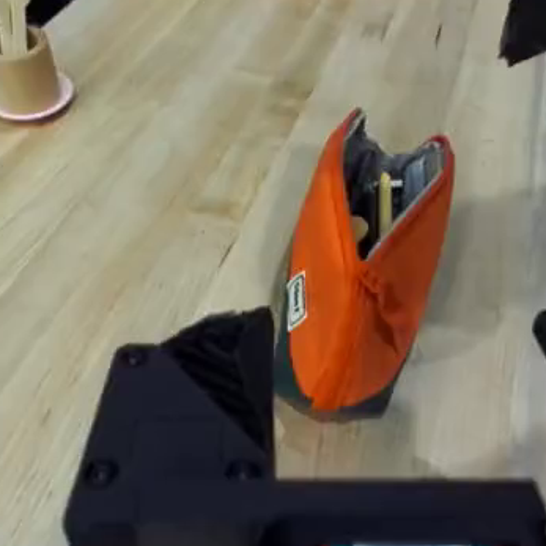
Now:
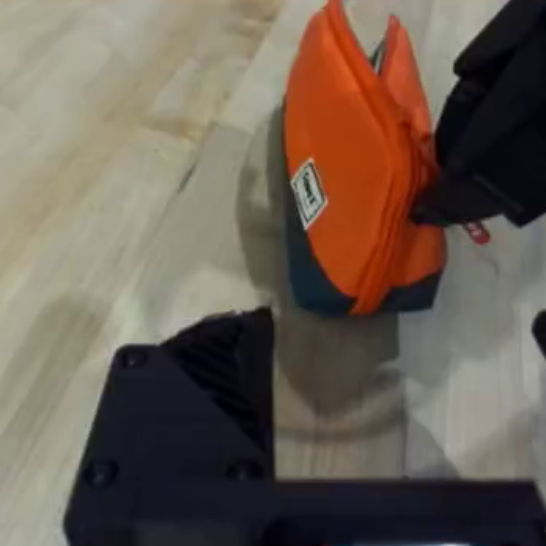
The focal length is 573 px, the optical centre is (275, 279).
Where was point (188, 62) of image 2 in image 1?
[233, 147]
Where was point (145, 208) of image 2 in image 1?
[193, 281]
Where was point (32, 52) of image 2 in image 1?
[111, 158]
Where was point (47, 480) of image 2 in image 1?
hidden
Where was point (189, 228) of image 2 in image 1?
[227, 296]
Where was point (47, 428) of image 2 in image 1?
hidden
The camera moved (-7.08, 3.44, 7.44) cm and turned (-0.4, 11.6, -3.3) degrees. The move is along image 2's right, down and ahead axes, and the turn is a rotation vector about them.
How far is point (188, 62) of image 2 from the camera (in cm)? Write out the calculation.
Same point in image 1: (233, 147)
Lens distortion: small
Without the rotation = (233, 147) rotated by (0.4, -11.6, 3.3) degrees = (121, 132)
Shift in y = 132 - 62 = 70 px
Pixels from centre = 132 - 279 = -147 px
Depth = (focal length · move down - pixels from centre · move ahead) / shift = (573 · 3.44 - (-147) · 7.44) / 70 = (1971.12 - (-1093.68)) / 70 = 3064.8 / 70 = 43.8 cm
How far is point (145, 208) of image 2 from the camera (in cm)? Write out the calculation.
Same point in image 1: (193, 281)
Lens distortion: small
Without the rotation = (193, 281) rotated by (0.4, -11.6, 3.3) degrees = (70, 269)
Shift in x = 70 - 145 = -75 px
Pixels from centre = 70 - 275 = -205 px
Depth = (focal length · move right - pixels from centre · move ahead) / shift = (573 · (-7.08) - (-205) · 7.44) / (-75) = (-4056.84 - (-1525.2)) / (-75) = -2531.64 / (-75) = 33.8 cm
